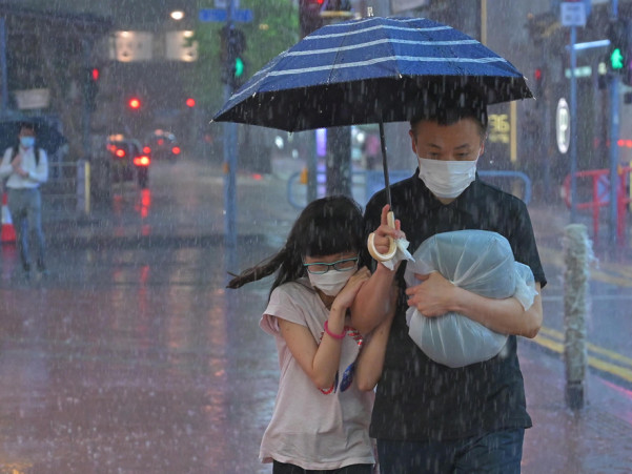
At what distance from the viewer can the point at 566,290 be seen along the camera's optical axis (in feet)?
23.3

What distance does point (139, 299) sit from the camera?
11957 mm

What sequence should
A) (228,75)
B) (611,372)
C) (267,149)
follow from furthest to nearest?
(267,149), (228,75), (611,372)

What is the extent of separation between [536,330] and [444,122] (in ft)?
2.07

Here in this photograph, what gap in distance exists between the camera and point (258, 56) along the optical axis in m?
41.6

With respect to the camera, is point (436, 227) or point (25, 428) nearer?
point (436, 227)

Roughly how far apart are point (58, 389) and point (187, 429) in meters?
1.39

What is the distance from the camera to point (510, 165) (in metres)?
26.9

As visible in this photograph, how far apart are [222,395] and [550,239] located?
11.9m

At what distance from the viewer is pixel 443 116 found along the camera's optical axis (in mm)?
3314

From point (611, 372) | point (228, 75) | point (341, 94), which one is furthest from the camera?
point (228, 75)

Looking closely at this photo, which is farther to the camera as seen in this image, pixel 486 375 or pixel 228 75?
pixel 228 75

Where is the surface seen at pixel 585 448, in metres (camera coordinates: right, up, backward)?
(1.44, -1.13, -6.34)

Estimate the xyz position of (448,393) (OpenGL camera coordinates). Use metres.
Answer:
(0.36, -0.43, -3.24)

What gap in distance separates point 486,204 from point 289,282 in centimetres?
64

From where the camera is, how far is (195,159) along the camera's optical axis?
61.7 meters

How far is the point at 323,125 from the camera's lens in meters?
3.96

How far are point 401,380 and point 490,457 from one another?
0.32 m

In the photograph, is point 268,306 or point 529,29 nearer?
point 268,306

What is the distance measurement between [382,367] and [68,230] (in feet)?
59.4

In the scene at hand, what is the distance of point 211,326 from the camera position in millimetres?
10248

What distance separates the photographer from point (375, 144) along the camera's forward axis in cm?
4052

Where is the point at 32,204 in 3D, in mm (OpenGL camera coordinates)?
(-3351, 385, -14054)
